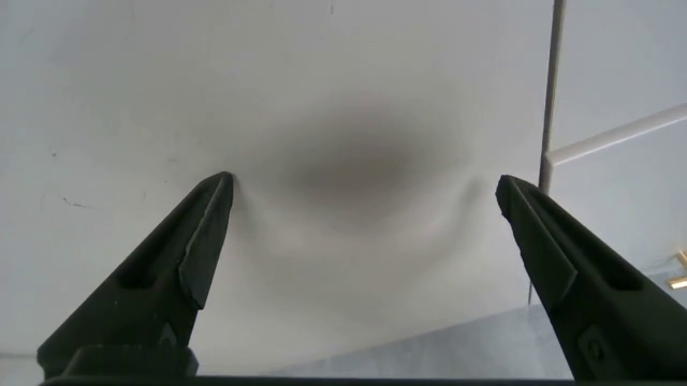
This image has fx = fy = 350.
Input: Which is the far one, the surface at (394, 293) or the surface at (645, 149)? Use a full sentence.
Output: Given the surface at (394, 293) and the surface at (645, 149), the farther one from the lens is the surface at (394, 293).
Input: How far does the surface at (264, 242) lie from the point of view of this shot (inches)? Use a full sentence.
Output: The estimated depth of the surface at (264, 242) from the camera is 6.5 inches.
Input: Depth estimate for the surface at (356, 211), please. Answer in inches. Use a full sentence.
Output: The estimated depth of the surface at (356, 211) from the camera is 6.2 inches.
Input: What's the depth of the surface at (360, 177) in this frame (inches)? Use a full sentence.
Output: The surface at (360, 177) is at a depth of 5.5 inches.
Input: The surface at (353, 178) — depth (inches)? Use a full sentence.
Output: Measured from the camera, the surface at (353, 178) is 5.5 inches away.
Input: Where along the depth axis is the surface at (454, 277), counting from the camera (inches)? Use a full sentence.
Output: The camera is separated from the surface at (454, 277) by 9.8 inches.
